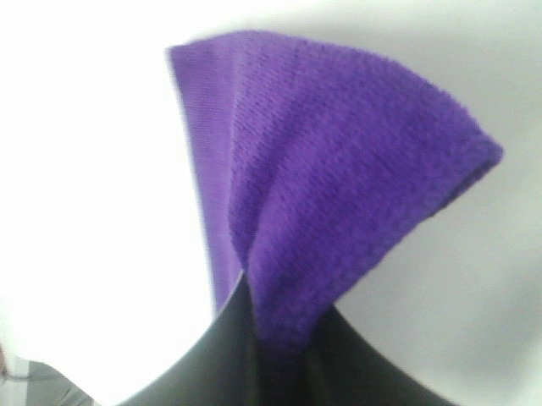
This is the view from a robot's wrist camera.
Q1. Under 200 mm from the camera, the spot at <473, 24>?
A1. Yes.

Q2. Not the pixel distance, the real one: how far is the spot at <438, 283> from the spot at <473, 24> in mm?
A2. Close to 92 mm.

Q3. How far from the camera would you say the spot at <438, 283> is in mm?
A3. 161 mm or so.

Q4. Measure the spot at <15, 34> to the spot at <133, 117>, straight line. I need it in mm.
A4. I get 82 mm.

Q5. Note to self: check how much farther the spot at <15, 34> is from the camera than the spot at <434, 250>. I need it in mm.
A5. Roughly 63 mm farther from the camera.

